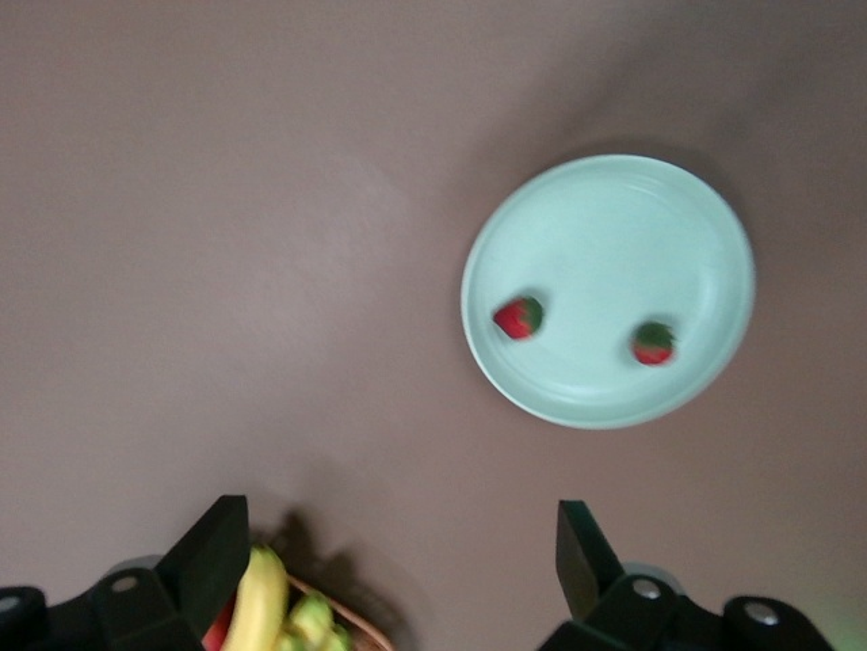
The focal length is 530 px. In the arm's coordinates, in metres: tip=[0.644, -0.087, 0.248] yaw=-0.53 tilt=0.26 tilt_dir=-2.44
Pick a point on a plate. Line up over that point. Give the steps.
Plate: pixel (610, 229)
Where the gripper would land: (452, 304)
Gap right in the image ~ 0.114 m
Gap up in the image ~ 0.057 m
Image right, in the arm's axes = (cos(yaw), sin(yaw)) = (cos(-0.53), sin(-0.53)) = (0.863, -0.506)
Image up, in the arm's axes = (-sin(yaw), cos(yaw)) = (0.506, 0.863)
Move = gap right * image right + gap up * image up = 0.114 * (0.863, -0.506) + 0.057 * (0.506, 0.863) = (0.127, -0.008) m
Goal = tip + move = (0.644, -0.087) + (0.127, -0.008) = (0.771, -0.095) m
Distance to move = sqrt(0.127**2 + (-0.008)**2) = 0.127 m
Lined up to begin with (within 0.02 m)? 0.127 >= 0.02, so no
